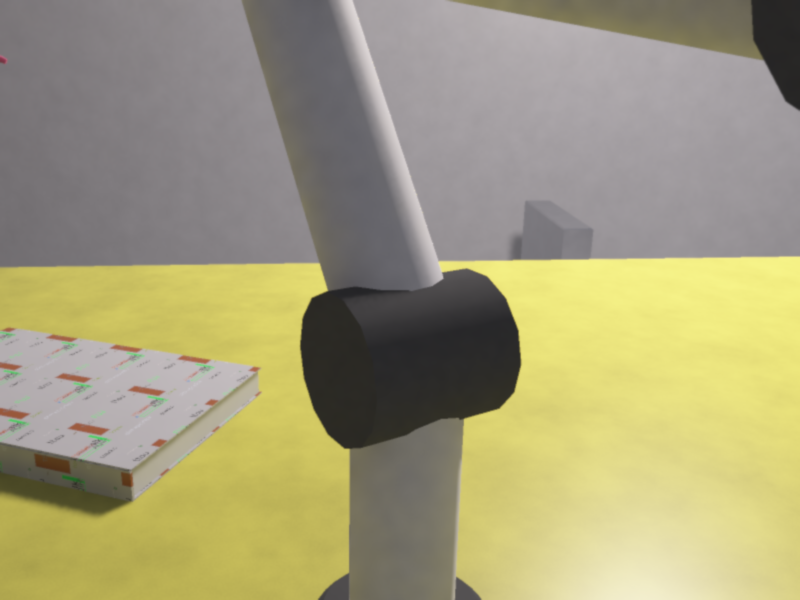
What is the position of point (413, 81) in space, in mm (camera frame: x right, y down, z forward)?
(46, -750, 2803)

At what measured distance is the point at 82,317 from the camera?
781 mm

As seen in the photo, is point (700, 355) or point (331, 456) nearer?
point (331, 456)

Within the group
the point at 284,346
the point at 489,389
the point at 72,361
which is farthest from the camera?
the point at 284,346

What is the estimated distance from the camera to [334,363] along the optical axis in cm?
29.2

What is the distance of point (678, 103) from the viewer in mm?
2735

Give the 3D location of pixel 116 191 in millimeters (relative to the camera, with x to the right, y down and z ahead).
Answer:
(-1056, -404, 3040)

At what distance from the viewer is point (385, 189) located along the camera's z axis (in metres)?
0.302

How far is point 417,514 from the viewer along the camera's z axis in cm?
30.6

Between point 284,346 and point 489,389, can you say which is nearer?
point 489,389

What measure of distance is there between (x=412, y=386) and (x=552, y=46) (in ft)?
8.675

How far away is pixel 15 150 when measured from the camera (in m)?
3.032

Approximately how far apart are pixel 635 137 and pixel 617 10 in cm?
274.7

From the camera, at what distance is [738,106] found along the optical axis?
2.718 m

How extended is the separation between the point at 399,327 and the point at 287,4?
0.450 feet

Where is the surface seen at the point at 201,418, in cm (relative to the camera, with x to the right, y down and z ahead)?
(-13.4, 8.0, 55.0)

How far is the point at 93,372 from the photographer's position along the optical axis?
0.607 metres

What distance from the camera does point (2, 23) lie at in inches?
113.79

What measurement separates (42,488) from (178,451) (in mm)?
82

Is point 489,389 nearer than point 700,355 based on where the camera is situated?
Yes

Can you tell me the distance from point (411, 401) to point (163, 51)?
2.860 meters

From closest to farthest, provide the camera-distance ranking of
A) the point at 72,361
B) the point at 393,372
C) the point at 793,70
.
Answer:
the point at 793,70 → the point at 393,372 → the point at 72,361

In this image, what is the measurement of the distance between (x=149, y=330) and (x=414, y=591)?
0.502 meters
